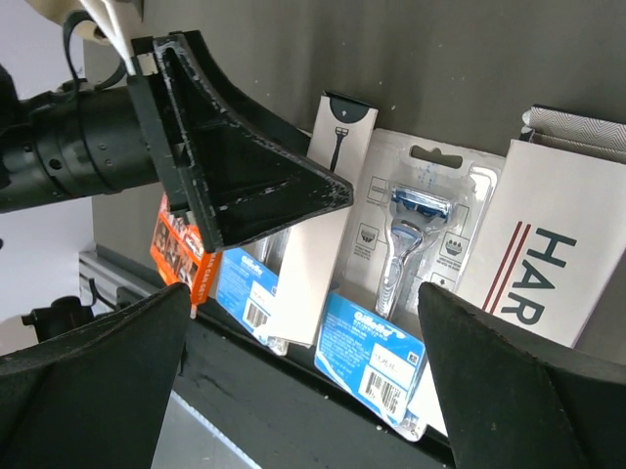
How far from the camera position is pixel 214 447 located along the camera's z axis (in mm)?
455

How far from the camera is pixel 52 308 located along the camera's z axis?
44.6 centimetres

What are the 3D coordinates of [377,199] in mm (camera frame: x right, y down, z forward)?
(45, -27, 271)

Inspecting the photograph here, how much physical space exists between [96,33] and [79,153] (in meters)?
0.43

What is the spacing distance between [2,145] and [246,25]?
0.24 m

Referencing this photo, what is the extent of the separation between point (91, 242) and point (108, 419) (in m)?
0.78

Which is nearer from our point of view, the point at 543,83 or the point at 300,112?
the point at 543,83

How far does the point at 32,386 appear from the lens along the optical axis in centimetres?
6.5

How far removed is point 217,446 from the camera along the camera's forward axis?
17.68 inches

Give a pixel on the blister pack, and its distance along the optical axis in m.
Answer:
(401, 265), 0.255 m

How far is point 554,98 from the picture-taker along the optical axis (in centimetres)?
19.6

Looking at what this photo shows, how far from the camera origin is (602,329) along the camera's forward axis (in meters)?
0.19

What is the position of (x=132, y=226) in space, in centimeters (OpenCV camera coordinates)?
(-26.9, -1.7, 56.9)

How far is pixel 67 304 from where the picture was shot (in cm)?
46.8

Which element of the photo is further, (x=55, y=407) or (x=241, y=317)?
(x=241, y=317)

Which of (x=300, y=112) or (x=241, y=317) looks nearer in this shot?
(x=300, y=112)

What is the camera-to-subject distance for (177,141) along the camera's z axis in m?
0.20

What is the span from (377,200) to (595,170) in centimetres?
13.4
